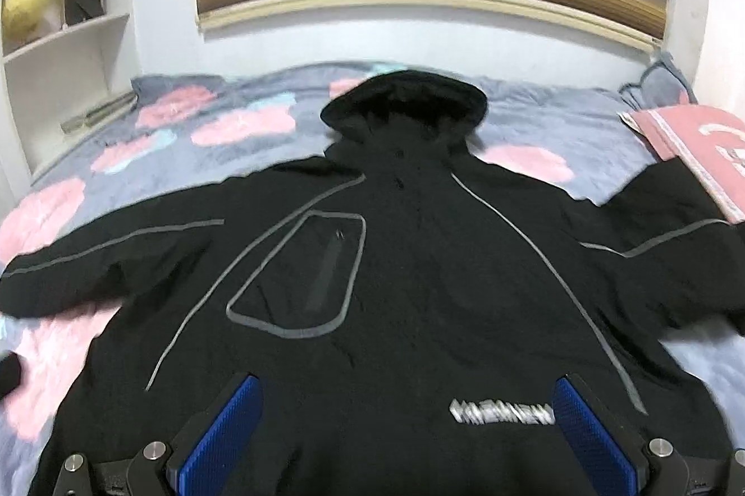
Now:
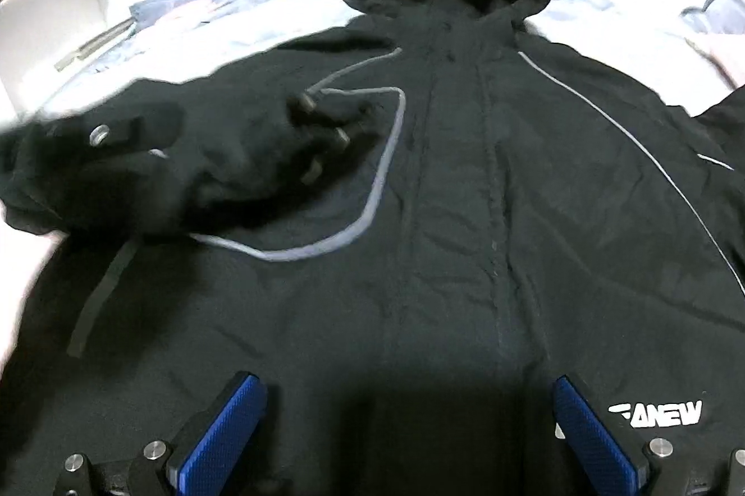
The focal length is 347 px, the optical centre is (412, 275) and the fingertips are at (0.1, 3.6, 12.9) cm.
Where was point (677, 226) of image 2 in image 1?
[554, 301]
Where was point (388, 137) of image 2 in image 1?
[355, 256]
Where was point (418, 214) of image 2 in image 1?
[373, 313]
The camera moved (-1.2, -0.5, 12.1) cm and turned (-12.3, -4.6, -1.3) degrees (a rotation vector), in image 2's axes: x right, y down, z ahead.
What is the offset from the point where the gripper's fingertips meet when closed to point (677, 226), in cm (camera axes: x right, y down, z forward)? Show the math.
Match in image 1: (554, 301)
Lens distortion: too large to triangulate
Depth ~ 15.9 cm
Right of the camera ~ 15.7 cm
Down from the camera ~ -2.9 cm
From the fingertips = (right, down, depth) - fingertips = (15.7, -2.9, 15.9) - (0.1, 3.6, 12.9) = (15.6, -6.5, 3.0) cm
Would closing now pinch that exact spot? no
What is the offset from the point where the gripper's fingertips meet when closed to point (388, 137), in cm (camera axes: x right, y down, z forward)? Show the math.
Match in image 1: (355, 256)
Lens distortion: too large to triangulate
Depth ~ 19.7 cm
Right of the camera ~ -1.4 cm
Down from the camera ~ -8.4 cm
From the fingertips = (right, down, depth) - fingertips = (-1.4, -8.4, 19.7) - (0.1, 3.6, 12.9) = (-1.5, -12.0, 6.8) cm
Would closing now pinch that exact spot? no
